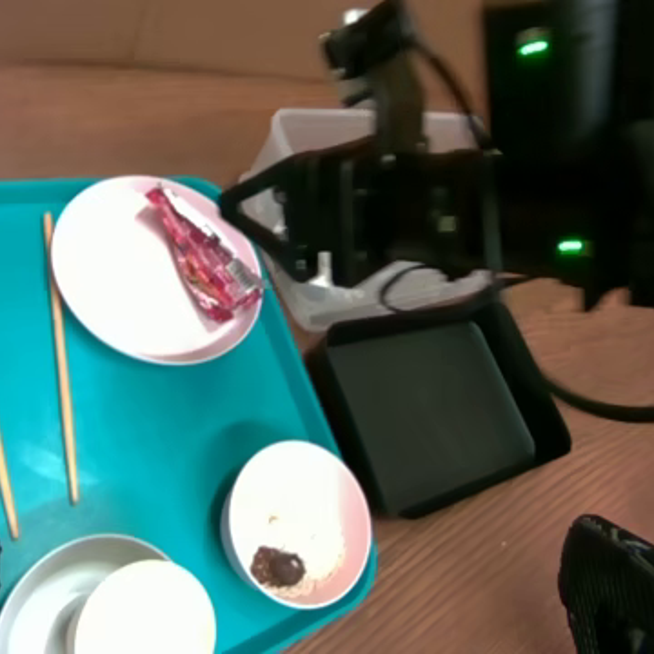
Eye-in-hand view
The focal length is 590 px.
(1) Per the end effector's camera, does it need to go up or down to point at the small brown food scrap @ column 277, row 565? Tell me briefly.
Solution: Direction: down.
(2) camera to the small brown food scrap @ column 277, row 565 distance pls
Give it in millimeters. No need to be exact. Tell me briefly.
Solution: About 442 millimeters.
